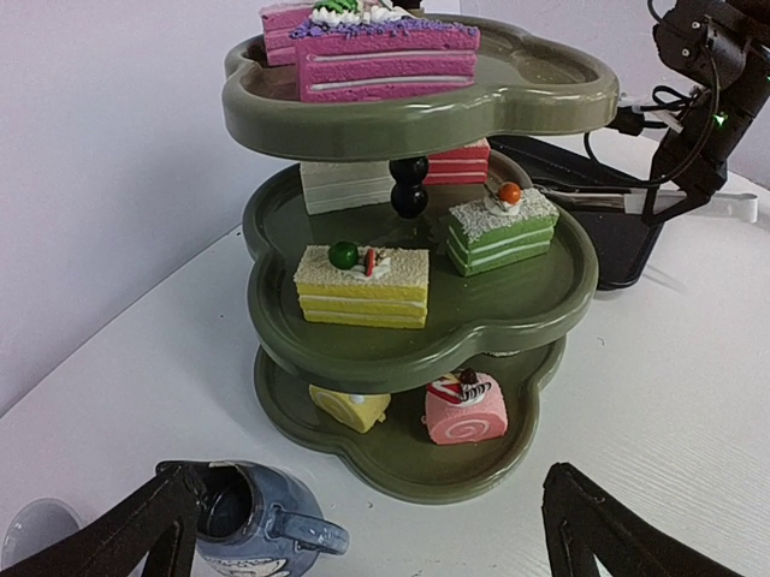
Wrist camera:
- which way do i move the gripper sideways to get away from the three-tier stand at x=501, y=323?
- left
- The three-tier stand at x=501, y=323 is fixed in place; which horizontal direction should the pink layered slice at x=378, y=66 be shifted to reach it?
- right
- What vertical direction in the picture is the green cake from the pink layered slice, up or down?
- down
- Horizontally, does moving the gripper right lead toward the green cake?
- yes
- Destination is the pink layered slice. Moving the green cake there: closer to the camera or farther from the camera?
- closer
